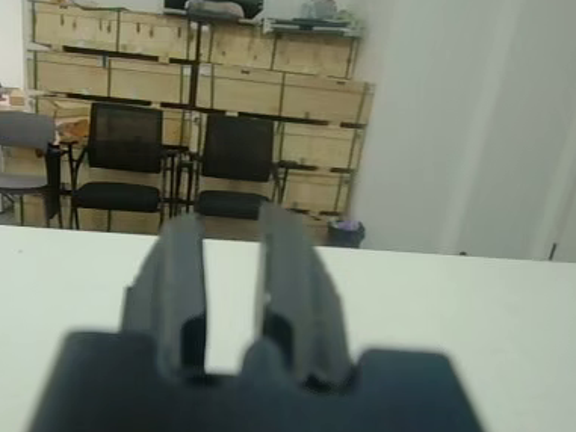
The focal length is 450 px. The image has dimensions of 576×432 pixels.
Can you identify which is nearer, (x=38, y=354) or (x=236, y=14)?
(x=38, y=354)

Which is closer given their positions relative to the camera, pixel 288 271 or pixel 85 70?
pixel 288 271

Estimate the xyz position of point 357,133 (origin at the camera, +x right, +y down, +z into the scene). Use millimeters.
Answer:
(419, -501, 2896)

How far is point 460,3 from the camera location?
2544 mm

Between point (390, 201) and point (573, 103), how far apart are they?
1.003m

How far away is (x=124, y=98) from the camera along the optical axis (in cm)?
286.1

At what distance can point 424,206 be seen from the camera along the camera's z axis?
281.0 cm

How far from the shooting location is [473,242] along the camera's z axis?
2.717 m

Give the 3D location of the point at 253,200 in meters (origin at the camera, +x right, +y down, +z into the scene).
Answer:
(-0.199, -0.089, 2.552)

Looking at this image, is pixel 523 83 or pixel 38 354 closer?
pixel 38 354

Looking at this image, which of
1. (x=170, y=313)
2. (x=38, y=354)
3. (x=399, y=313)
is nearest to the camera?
(x=170, y=313)

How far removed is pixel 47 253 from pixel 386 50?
97.80 inches

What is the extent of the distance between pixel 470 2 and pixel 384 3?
443 millimetres

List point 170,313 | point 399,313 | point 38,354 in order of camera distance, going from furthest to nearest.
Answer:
point 399,313
point 38,354
point 170,313

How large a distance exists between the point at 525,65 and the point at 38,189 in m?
2.487

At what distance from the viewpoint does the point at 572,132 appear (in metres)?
2.577

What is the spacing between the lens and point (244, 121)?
2.702 metres

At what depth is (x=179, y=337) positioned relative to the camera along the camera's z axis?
0.068 m

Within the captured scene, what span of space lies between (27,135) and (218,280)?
1.847 m

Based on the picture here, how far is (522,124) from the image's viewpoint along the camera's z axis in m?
2.583

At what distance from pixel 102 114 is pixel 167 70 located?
2.163 feet

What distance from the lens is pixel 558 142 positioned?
2.596 metres

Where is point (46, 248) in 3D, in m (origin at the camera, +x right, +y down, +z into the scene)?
(-0.301, 0.039, 0.522)
